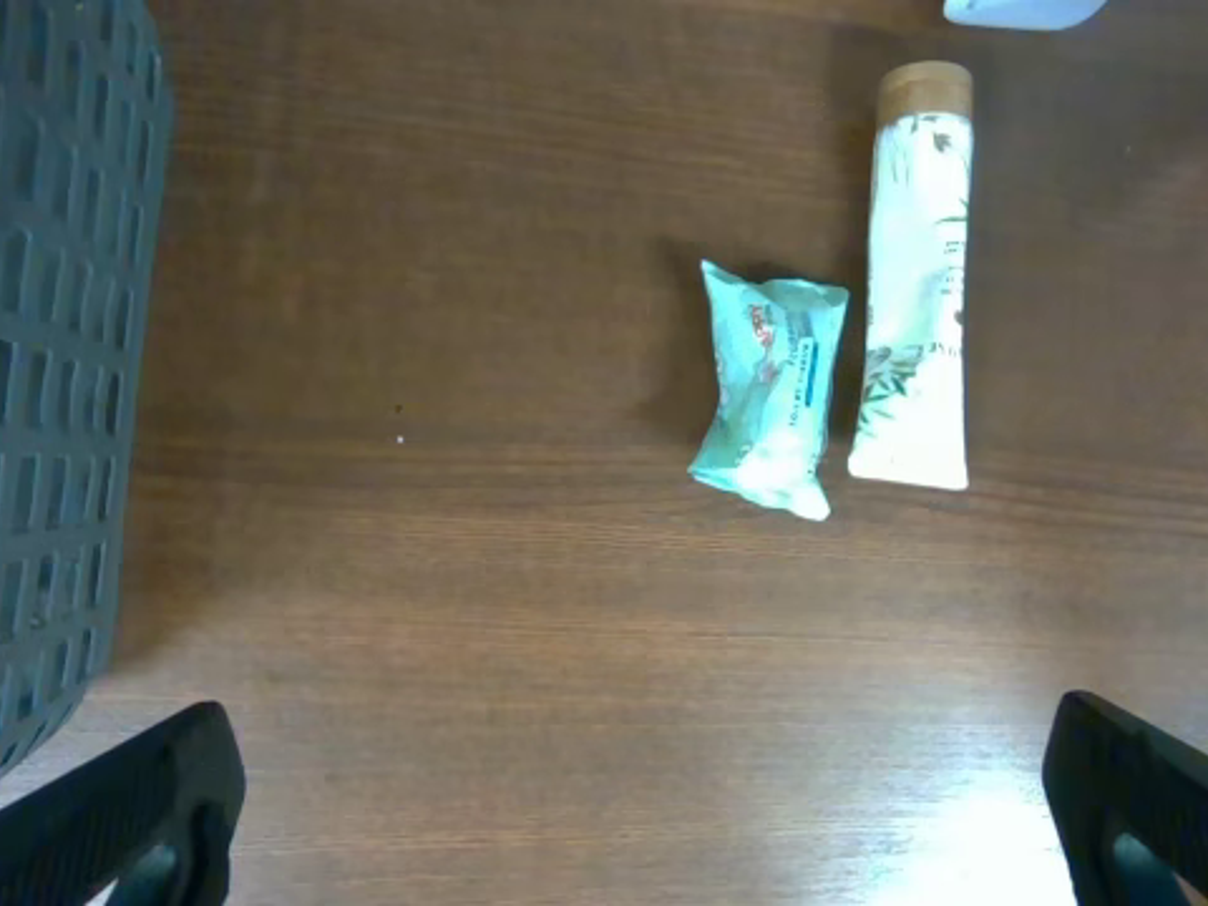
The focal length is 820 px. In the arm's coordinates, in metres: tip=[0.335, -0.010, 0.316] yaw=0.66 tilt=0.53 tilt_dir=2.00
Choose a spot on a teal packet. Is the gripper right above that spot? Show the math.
Teal packet: at (778, 318)
Going straight down, the gripper lands at: (562, 556)
Error right in the image ≈ 0.101 m
Error up in the image ≈ 0.119 m
Image right, in the arm's axes = (cos(yaw), sin(yaw)) = (cos(0.66), sin(0.66)) = (0.790, 0.613)
Image up, in the arm's axes = (-sin(yaw), cos(yaw)) = (-0.613, 0.790)
Move = error right × image right + error up × image up = 0.101 × (0.790, 0.613) + 0.119 × (-0.613, 0.790) = (0.007, 0.156) m
Target = tip + move = (0.335, -0.010) + (0.007, 0.156) = (0.342, 0.146) m
Distance to move = √(0.007² + 0.156²) = 0.156 m
Lined up (within 0.02 m)? 0.156 ≥ 0.02, so no
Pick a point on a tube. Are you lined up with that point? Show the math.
Tube: at (912, 401)
Going straight down, the gripper lands at: (562, 556)
Error right in the image ≈ 0.167 m
Error up in the image ≈ 0.079 m
Image right, in the arm's axes = (cos(yaw), sin(yaw)) = (cos(0.66), sin(0.66)) = (0.790, 0.613)
Image up, in the arm's axes = (-sin(yaw), cos(yaw)) = (-0.613, 0.790)
Move = error right × image right + error up × image up = 0.167 × (0.790, 0.613) + 0.079 × (-0.613, 0.790) = (0.084, 0.165) m
Target = tip + move = (0.335, -0.010) + (0.084, 0.165) = (0.419, 0.155) m
Distance to move = √(0.084² + 0.165²) = 0.185 m
Lined up (within 0.02 m)? 0.185 ≥ 0.02, so no
